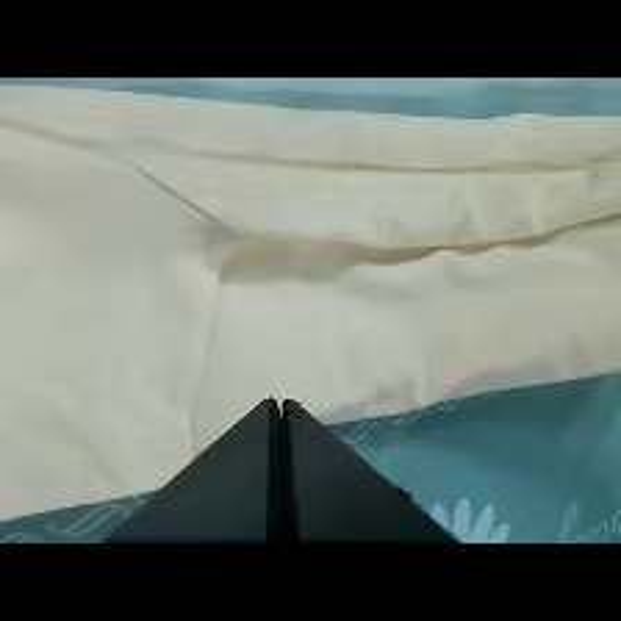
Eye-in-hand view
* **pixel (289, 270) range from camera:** 327 millimetres.
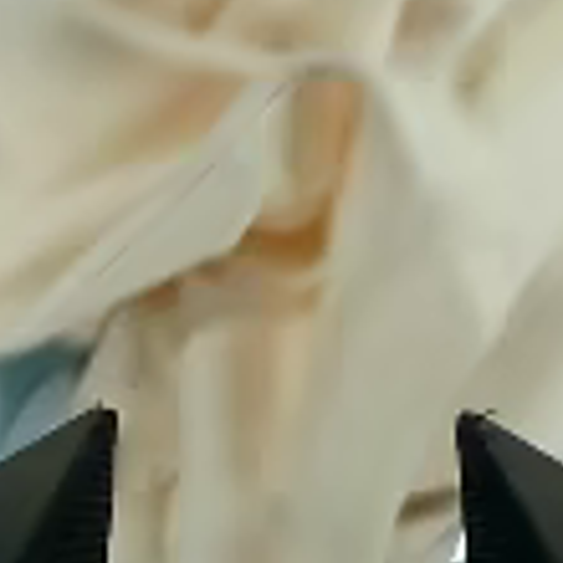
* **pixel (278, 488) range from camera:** 315 millimetres.
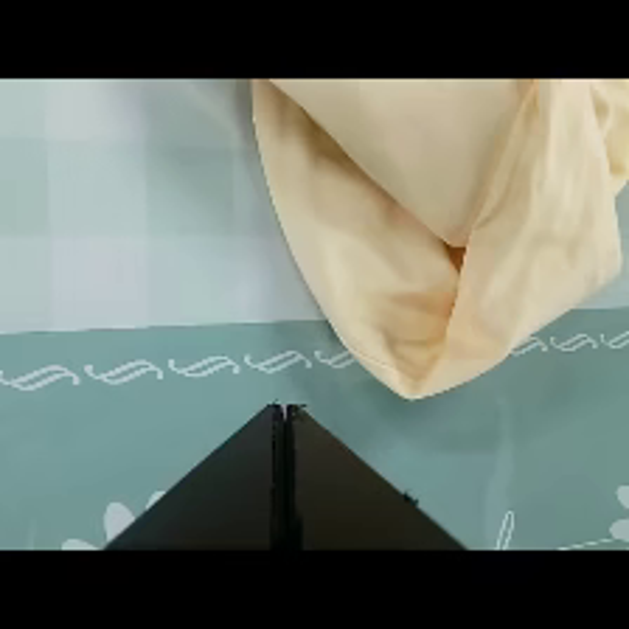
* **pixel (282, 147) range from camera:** 305 millimetres.
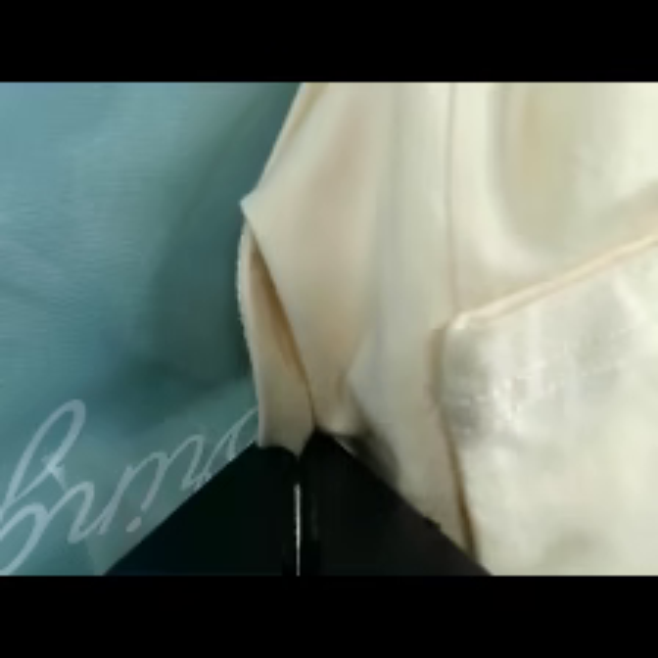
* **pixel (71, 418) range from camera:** 150 millimetres.
